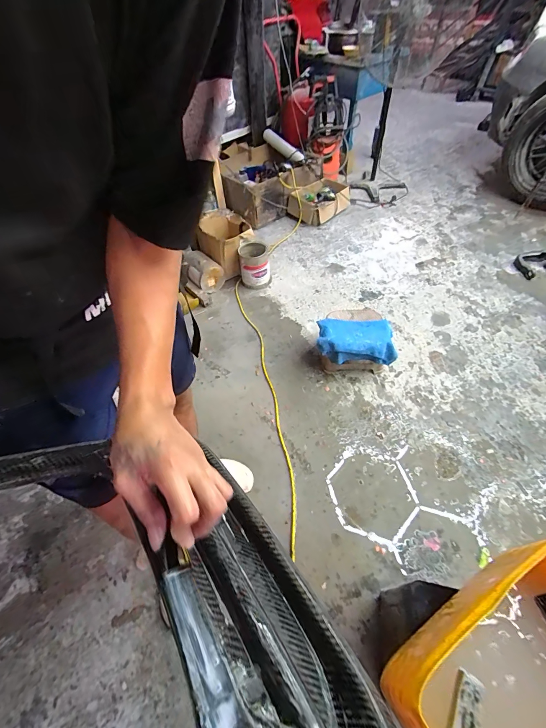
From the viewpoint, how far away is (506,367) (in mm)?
1360

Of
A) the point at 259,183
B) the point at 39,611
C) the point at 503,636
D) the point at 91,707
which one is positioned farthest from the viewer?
the point at 259,183

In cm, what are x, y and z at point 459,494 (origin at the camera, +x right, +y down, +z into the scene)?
(62.5, 43.7, 104.7)

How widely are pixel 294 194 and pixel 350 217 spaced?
443 millimetres

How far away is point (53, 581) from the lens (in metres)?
0.937

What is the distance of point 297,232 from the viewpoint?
214.7cm

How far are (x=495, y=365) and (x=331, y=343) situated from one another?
749 mm

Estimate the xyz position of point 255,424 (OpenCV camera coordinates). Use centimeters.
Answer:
(-7.2, 24.5, 126.4)

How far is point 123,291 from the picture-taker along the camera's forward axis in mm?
332

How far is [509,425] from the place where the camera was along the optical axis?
3.919 ft

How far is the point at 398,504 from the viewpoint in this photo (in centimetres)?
104.0

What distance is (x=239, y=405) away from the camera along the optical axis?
51.75 inches

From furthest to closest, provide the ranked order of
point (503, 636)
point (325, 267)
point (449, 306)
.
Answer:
1. point (325, 267)
2. point (449, 306)
3. point (503, 636)

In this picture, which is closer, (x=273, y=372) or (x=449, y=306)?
(x=273, y=372)

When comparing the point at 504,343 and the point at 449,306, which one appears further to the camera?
the point at 449,306

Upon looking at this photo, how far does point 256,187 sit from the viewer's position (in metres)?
2.089

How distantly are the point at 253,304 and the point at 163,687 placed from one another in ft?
4.872

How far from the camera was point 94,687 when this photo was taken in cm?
80.7

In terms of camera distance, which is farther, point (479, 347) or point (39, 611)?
point (479, 347)

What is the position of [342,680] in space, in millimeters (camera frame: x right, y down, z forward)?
(57, 260, 257)

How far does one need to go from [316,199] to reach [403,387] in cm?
153.8

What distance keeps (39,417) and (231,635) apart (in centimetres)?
37.4

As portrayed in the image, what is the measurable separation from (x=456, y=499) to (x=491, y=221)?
2.203 meters
